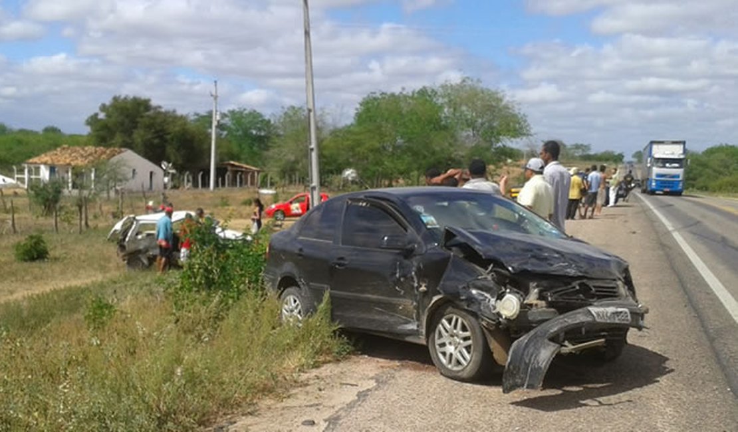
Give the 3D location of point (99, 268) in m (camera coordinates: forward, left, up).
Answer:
(25.34, 7.58, -1.49)

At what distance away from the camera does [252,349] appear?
7.48 m

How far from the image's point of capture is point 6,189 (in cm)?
7331

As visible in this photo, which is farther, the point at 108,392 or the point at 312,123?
the point at 312,123

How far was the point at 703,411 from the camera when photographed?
6164 millimetres

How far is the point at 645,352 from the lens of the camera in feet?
26.3

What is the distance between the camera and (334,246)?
8.43 meters

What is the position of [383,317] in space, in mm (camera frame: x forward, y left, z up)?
(7785, -123, -875)

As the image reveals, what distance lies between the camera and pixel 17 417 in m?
5.75

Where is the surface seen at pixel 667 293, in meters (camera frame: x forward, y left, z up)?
(11.75, -3.89, -1.01)

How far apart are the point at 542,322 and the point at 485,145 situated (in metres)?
61.7

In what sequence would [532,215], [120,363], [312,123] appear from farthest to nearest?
[312,123], [532,215], [120,363]

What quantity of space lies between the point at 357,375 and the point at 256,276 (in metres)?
3.09

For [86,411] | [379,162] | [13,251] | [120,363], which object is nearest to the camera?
[86,411]

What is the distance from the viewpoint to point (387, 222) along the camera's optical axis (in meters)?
8.01

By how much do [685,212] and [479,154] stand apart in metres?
29.3

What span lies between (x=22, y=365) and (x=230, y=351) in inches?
63.7

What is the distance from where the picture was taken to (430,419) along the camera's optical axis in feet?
19.9

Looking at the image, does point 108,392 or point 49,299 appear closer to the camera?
point 108,392

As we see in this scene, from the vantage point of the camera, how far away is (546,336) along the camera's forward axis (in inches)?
253

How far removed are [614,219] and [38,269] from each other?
17.4 metres

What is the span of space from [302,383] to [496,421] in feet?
5.99

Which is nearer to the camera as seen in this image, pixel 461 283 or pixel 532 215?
pixel 461 283
